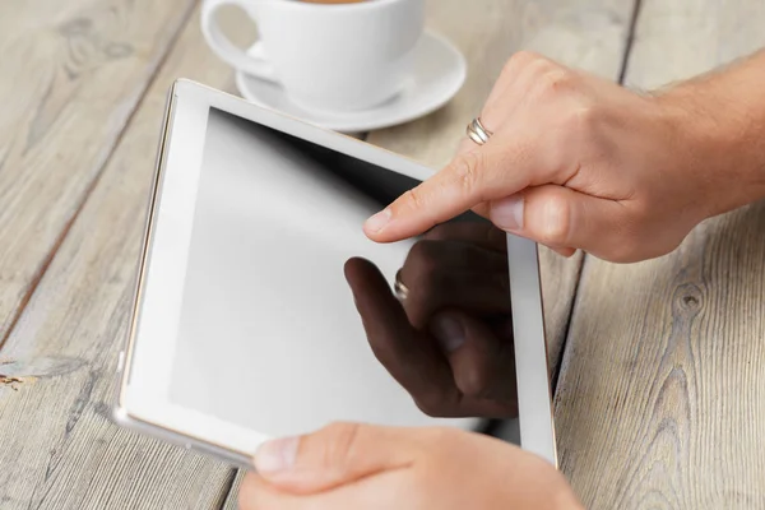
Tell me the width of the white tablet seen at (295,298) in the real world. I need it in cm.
Something like 16.7 centimetres.
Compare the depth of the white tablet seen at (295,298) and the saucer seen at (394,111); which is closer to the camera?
I'd say the white tablet.
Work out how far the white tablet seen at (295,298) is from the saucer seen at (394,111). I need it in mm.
Best guess: 287 millimetres.
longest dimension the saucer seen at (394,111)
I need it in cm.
Estimated 14.9 centimetres.
